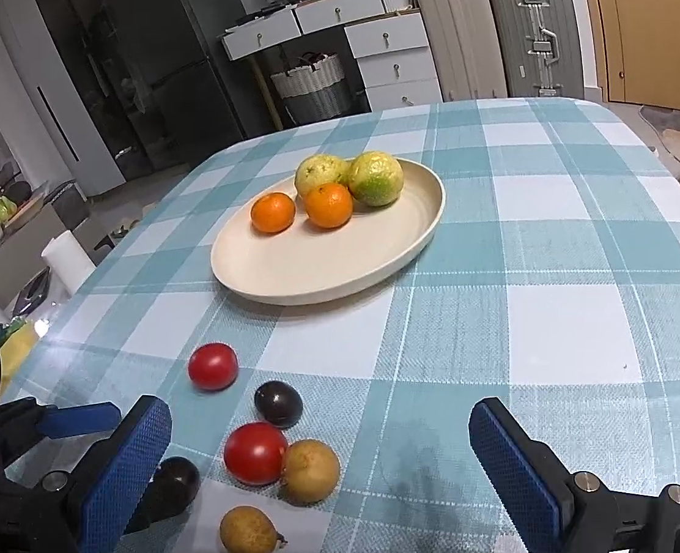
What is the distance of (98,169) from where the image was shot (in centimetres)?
256.2

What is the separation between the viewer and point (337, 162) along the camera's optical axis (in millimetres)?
336

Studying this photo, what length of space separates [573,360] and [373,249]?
0.164m

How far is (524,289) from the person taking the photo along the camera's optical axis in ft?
0.704

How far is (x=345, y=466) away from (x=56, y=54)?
10.566ft

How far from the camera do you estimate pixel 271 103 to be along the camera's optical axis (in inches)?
74.93

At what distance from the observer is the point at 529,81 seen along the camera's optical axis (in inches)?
50.21

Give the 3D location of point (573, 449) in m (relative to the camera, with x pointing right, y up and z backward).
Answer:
(0.108, -0.076, -0.133)

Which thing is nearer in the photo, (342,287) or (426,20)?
(342,287)

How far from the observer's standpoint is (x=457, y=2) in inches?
45.87

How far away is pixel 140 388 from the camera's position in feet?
0.799

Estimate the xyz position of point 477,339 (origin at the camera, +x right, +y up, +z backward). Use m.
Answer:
(0.077, -0.034, -0.198)

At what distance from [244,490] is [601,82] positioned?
2322mm

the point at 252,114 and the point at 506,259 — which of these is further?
the point at 252,114

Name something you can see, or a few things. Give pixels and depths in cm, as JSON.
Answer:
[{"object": "table", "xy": [578, 306], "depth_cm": 19.1}, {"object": "cream plate", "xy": [279, 275], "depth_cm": 29.3}]

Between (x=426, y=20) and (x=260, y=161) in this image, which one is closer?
(x=260, y=161)

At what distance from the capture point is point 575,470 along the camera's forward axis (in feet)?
0.411

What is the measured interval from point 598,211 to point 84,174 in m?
3.493
